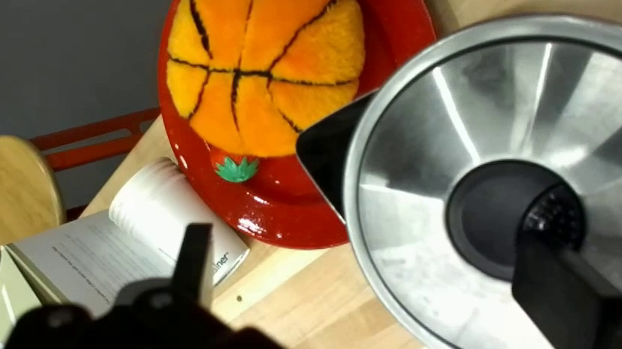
Input: I'd like the distance from the camera to the surface at (x=157, y=296). Give it in cm.
Output: 11.4
Input: I'd like the distance from the camera to the red plate at (x=303, y=220). Give it in cm.
Output: 46.3
Input: I'd like the distance from the camera to the surface at (x=33, y=77). Give it in cm.
Output: 225.9
Input: I'd like the distance from the camera to the surface at (x=139, y=210). Give it in cm.
Output: 47.5
Input: I'd like the distance from the camera to the soft orange ball at (x=265, y=59). Give it in cm.
Output: 34.9
Input: I'd like the distance from the camera to the surface at (x=59, y=293). Give it in cm.
Output: 43.5
